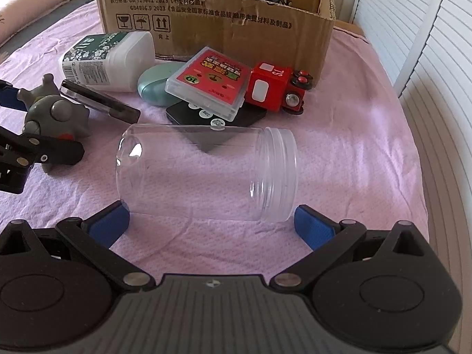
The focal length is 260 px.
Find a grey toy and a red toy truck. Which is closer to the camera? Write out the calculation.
Grey toy: pixel (52, 115), depth ≈ 15.7 cm
Red toy truck: pixel (273, 89), depth ≈ 18.9 cm
Compare the depths: 15.7 < 18.9
Closer: grey toy
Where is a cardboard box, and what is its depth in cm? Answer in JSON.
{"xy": [165, 3], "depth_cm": 21.6}
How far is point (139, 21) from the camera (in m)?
0.239
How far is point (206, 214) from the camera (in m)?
0.140
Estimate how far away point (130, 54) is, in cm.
20.1
